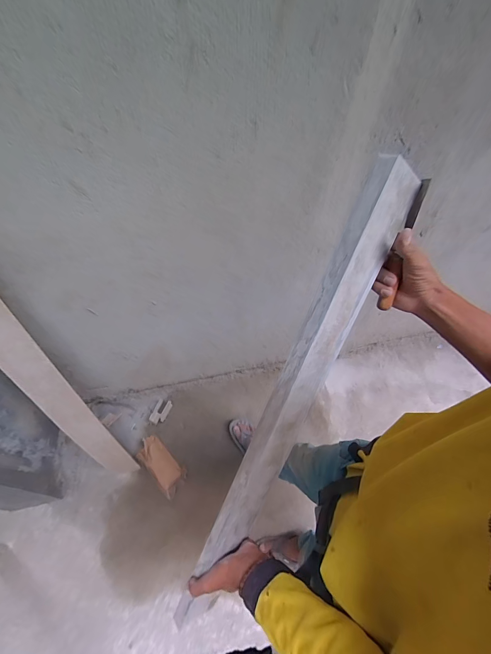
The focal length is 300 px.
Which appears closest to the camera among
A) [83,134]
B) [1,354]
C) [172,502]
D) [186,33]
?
[186,33]

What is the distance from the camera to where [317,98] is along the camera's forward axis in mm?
551

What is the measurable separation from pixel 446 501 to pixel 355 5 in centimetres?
76.0

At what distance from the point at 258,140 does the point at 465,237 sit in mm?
894

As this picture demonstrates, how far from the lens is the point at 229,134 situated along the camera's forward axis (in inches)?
22.08

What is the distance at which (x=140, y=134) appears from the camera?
53.2 centimetres

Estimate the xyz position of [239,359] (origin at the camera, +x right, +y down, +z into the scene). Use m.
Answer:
(-0.024, 0.141, 1.298)

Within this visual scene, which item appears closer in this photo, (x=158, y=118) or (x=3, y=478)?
(x=158, y=118)

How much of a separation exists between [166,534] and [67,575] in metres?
0.358

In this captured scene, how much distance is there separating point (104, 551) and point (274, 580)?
3.163ft

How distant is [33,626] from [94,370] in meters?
0.825

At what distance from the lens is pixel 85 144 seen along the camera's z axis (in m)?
0.523

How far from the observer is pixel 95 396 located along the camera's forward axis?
48.13 inches

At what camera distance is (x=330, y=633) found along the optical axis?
0.339 m

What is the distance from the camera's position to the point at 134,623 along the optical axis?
3.196ft

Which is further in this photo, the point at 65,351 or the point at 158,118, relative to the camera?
the point at 65,351

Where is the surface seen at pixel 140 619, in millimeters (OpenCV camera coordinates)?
(-343, 956, 982)

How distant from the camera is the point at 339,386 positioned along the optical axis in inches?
59.52

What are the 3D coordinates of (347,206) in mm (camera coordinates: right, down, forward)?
(263, -311, 777)

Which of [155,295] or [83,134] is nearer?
[83,134]

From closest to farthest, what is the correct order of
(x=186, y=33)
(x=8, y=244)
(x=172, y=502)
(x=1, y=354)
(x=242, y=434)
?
(x=186, y=33)
(x=8, y=244)
(x=1, y=354)
(x=172, y=502)
(x=242, y=434)

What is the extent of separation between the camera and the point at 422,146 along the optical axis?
2.445ft

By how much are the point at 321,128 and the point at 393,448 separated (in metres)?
0.600
